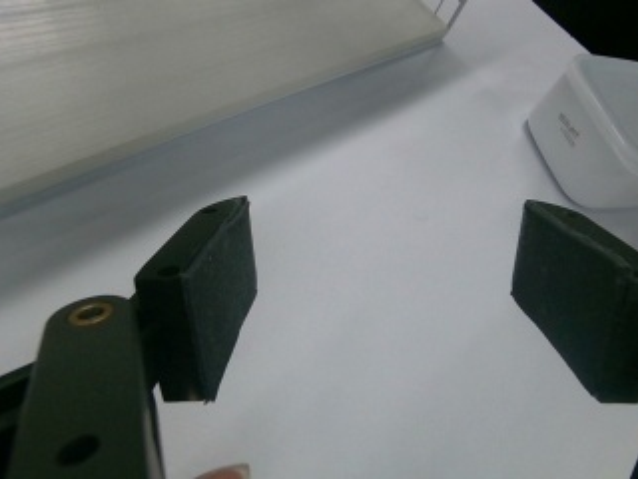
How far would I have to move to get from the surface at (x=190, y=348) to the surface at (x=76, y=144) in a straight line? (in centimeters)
Roughly 18.4 centimeters.
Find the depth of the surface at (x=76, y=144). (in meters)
Roughly 0.221 meters.
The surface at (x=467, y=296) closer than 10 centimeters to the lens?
No.
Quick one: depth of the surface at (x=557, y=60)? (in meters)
Roughly 0.439 meters.
